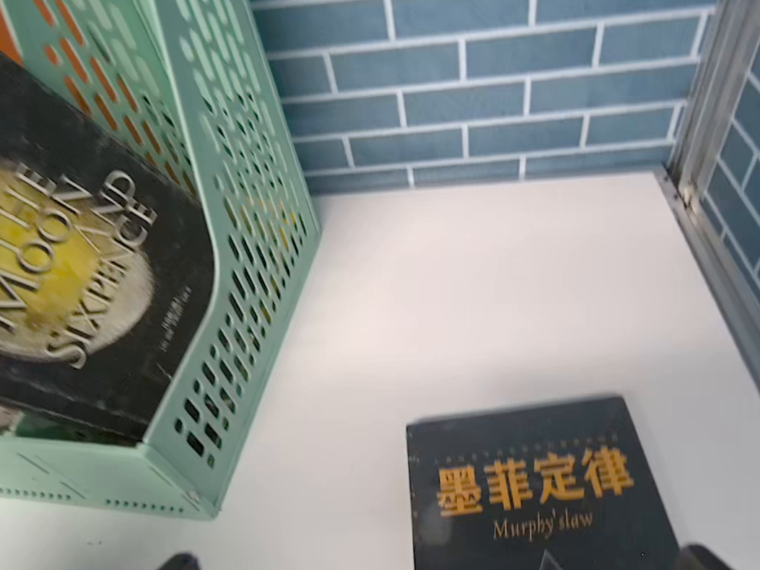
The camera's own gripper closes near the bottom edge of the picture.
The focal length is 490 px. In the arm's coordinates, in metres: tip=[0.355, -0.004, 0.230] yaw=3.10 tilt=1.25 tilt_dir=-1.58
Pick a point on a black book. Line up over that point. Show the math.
Black book: at (535, 554)
Spot straight below the gripper: below the image
Error right in the image ~ 0.046 m
Error up in the image ~ 0.070 m
Image right, in the arm's axes = (cos(yaw), sin(yaw)) = (cos(3.10), sin(3.10)) = (-0.999, 0.042)
Image up, in the arm's axes = (-sin(yaw), cos(yaw)) = (-0.042, -0.999)
Move = error right * image right + error up * image up = 0.046 * (-0.999, 0.042) + 0.070 * (-0.042, -0.999) = (-0.049, -0.068) m
New position = tip + move = (0.355, -0.004) + (-0.049, -0.068) = (0.306, -0.072) m
Distance to move = sqrt((-0.049)**2 + (-0.068)**2) = 0.084 m
Already lined up (within 0.02 m)? 0.084 >= 0.02, so no
